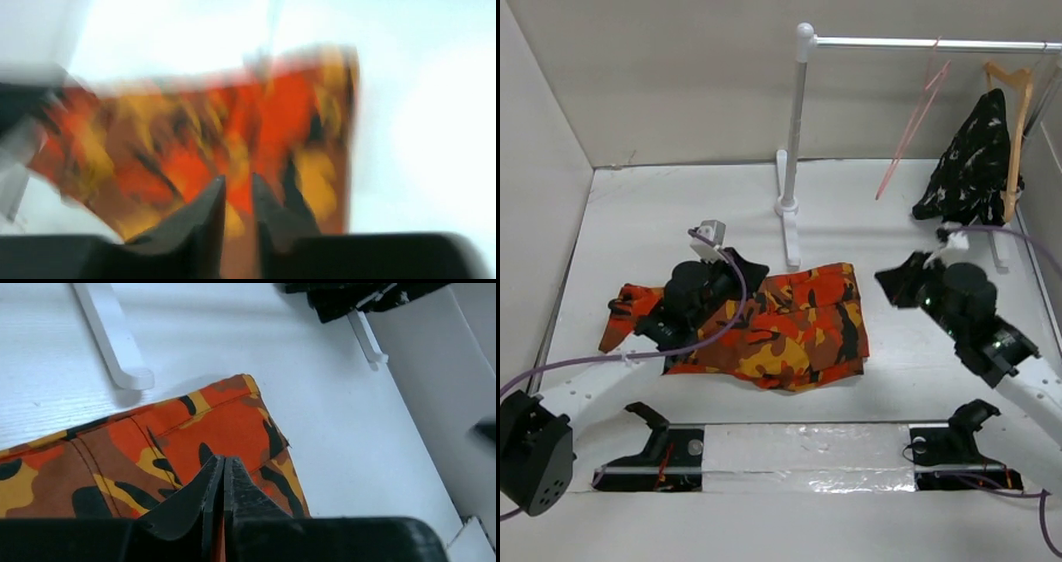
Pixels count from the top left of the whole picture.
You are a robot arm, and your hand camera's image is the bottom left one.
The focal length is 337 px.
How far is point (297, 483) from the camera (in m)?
0.37
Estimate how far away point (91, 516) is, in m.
0.24
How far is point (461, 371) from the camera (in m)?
0.64
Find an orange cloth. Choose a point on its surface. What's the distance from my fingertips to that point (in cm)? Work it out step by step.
Where the fingertips would meet: pixel (223, 461), depth ≈ 14.9 cm
Orange cloth: pixel (216, 416), depth ≈ 33.5 cm
Ahead = object depth - fingertip depth = 33.5 - 14.9 = 18.6 cm
Right of the fingertips ≈ -1.4 cm
Down from the fingertips ≈ -2.4 cm
Straight-line distance = √(ahead² + right² + down²) = √(18.6² + (-1.4)² + (-2.4)²) = 18.8 cm
